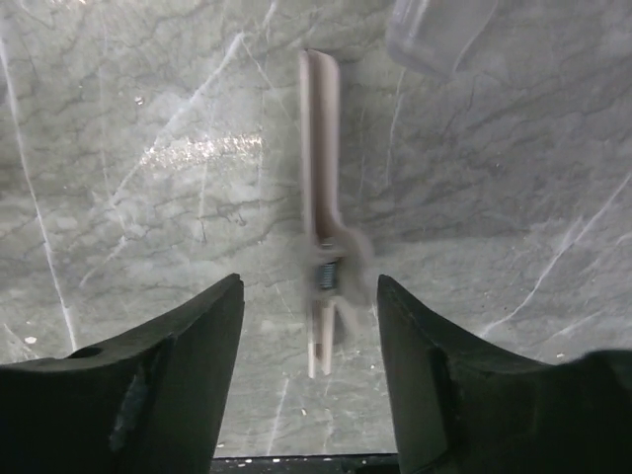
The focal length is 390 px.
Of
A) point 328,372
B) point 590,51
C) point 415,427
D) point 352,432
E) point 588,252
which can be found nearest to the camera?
point 415,427

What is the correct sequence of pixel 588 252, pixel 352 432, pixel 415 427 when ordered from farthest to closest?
pixel 352 432 → pixel 588 252 → pixel 415 427

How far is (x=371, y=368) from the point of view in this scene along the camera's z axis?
0.216 metres

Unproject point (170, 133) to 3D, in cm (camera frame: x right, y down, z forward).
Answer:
(-5.9, -3.9, 14.9)

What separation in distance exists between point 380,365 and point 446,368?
15.5cm

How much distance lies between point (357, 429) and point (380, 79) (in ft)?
0.703

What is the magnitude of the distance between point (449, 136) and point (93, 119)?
0.135m

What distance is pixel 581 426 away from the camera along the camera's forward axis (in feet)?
0.122

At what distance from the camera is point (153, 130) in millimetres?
149

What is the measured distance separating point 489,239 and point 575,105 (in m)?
0.059

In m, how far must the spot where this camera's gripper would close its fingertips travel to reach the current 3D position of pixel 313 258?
0.027

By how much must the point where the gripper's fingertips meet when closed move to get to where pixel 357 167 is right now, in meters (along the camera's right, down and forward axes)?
(0.019, -0.045, 0.002)

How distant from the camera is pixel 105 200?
0.550ft

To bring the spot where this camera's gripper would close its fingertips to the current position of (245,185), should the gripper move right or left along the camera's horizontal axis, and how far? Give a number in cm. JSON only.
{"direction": "left", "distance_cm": 2.7}

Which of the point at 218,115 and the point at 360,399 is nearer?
the point at 218,115

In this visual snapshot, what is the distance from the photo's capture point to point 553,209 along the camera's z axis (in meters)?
0.156

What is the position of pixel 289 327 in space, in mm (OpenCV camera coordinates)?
(-17, 48, 202)

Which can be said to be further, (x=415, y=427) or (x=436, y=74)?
(x=436, y=74)

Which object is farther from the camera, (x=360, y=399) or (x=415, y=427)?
(x=360, y=399)

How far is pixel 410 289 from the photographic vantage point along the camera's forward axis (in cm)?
18.3

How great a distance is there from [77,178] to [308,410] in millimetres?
182

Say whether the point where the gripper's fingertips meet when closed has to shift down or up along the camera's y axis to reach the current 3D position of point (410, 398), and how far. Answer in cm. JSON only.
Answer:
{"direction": "down", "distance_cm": 2.2}

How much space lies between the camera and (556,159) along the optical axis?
0.473 ft

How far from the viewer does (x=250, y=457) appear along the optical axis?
281 mm

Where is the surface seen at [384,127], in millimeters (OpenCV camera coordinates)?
(22, -39, 142)

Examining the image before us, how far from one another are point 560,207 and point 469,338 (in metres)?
0.097

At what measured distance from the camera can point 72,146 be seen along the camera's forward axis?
0.155 meters
